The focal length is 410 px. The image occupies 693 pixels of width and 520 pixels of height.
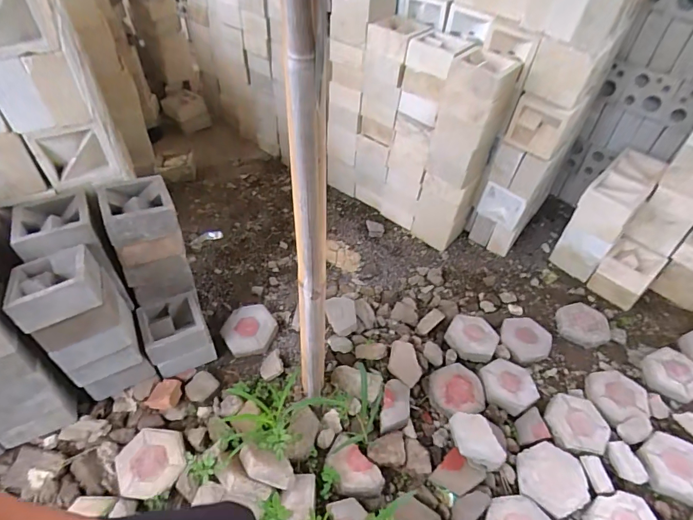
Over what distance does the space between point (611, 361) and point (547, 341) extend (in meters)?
0.28

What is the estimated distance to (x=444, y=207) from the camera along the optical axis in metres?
1.95

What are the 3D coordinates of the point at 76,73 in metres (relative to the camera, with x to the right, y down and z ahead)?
(-0.737, -0.508, 1.122)

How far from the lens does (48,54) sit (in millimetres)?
1036

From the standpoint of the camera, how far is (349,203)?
2348mm

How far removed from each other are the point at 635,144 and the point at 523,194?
2.327 ft

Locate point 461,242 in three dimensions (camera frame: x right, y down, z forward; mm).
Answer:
(622, -94, 2235)

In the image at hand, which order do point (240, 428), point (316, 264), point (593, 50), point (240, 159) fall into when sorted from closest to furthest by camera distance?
point (316, 264)
point (240, 428)
point (593, 50)
point (240, 159)

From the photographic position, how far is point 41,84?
1.07 meters

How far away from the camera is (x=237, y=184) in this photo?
2.34 meters

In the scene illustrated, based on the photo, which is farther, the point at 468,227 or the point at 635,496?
the point at 468,227

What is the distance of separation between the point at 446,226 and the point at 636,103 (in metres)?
1.10

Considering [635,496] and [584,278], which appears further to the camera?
[584,278]

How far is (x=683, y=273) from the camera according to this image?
6.251ft

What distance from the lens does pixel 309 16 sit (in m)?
0.59

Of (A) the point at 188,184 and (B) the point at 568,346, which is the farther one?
(A) the point at 188,184

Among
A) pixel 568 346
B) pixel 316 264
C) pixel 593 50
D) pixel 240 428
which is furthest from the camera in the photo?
pixel 568 346

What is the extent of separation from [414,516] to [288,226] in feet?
4.63

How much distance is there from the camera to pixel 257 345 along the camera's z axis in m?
1.58

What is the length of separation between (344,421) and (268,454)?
0.29m

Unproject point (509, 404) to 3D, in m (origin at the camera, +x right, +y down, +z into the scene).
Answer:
(0.607, 0.537, 1.530)

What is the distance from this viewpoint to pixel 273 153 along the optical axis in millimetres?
2552

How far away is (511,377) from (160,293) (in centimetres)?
135.8
